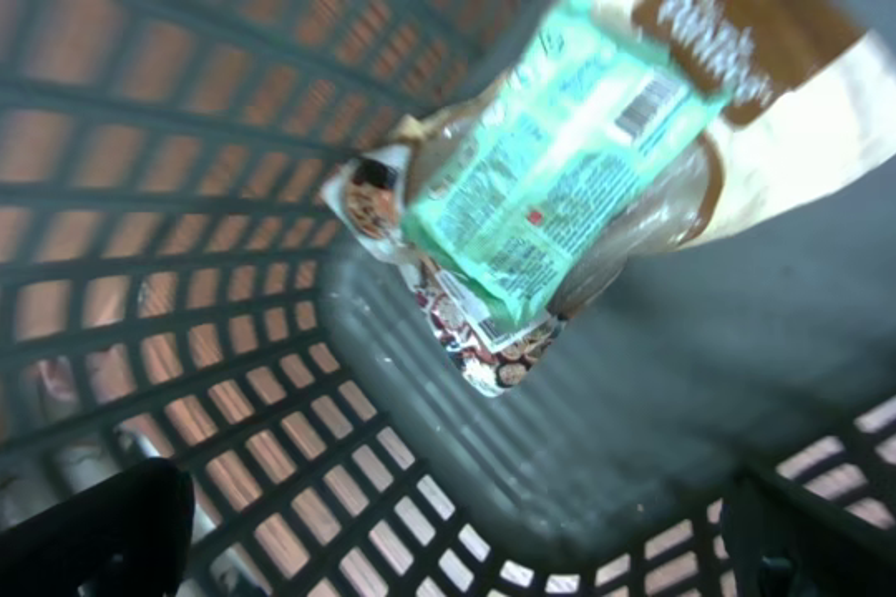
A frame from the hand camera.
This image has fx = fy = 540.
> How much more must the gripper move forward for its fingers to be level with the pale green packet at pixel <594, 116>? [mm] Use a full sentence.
The approach-axis offset between the TCP and the pale green packet is 152 millimetres.
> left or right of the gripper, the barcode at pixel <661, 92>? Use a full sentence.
To grasp the barcode at pixel <661, 92>, the jaws have to slide right.
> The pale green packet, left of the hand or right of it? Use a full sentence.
For alignment with the pale green packet, the direction of travel is right.
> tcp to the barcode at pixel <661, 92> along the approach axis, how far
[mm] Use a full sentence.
The fingertips would draw level with the barcode at pixel <661, 92> after a forward move of 148 millimetres.
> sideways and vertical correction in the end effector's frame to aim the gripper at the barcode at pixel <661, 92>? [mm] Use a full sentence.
The alignment correction needed for the barcode at pixel <661, 92> in gripper coordinates is 84 millimetres right and 53 millimetres up.
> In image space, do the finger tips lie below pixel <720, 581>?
No.
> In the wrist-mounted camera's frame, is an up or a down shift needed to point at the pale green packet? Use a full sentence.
For pointing at the pale green packet, the required shift in the wrist image is up.
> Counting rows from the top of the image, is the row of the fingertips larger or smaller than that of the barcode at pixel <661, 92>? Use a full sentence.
The row number is larger for the fingertips.
